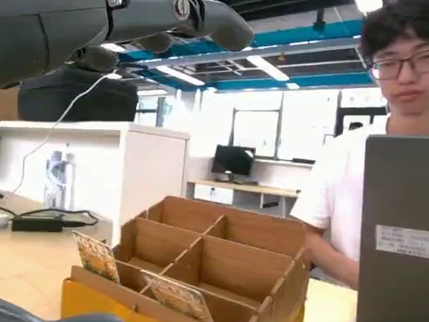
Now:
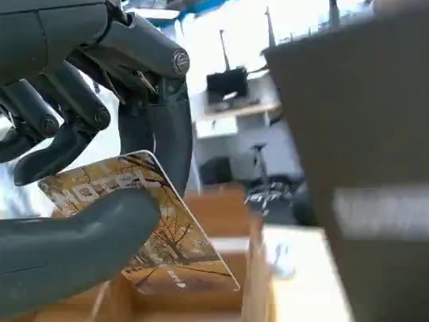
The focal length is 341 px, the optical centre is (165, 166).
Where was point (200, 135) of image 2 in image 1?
[198, 196]
